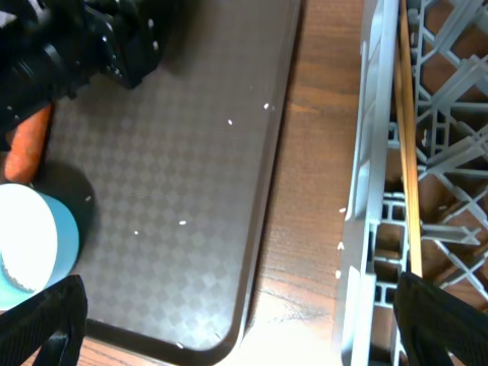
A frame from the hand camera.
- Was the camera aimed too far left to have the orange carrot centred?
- no
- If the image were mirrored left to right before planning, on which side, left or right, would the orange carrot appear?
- right
